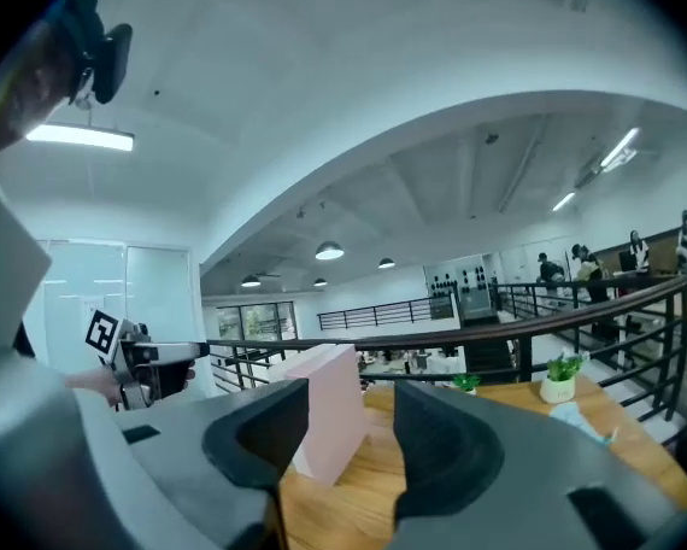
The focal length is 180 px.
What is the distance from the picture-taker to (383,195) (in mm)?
4010

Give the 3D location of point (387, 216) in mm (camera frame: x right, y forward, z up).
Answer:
(1223, 4973, 1659)

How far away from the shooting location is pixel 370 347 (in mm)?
972

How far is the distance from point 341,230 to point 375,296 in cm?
299.1

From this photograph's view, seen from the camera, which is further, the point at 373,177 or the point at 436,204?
the point at 436,204

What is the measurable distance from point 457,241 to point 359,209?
354.7 centimetres

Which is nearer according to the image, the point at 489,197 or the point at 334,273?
the point at 489,197

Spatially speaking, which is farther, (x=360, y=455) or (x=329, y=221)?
(x=329, y=221)

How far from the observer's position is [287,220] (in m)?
4.182

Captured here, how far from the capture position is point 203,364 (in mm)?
2060

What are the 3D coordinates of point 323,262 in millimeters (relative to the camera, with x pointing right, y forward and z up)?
(-810, 7420, 515)

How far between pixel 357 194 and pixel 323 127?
2751mm

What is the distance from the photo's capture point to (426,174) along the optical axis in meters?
3.332

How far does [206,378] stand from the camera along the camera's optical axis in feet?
6.677

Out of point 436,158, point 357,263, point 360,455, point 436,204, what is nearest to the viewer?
point 360,455

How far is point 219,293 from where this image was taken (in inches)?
189.45

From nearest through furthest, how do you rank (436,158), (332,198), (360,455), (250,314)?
(360,455) < (436,158) < (332,198) < (250,314)

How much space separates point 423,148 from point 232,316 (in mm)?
6821

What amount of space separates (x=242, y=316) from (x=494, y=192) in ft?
28.370

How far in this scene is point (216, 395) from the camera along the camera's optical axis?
6.700ft

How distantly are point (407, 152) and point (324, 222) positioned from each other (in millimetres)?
2612

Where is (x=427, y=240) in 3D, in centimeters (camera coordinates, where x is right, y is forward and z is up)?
(287.3, 592.3, 121.8)

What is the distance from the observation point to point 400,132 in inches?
35.86
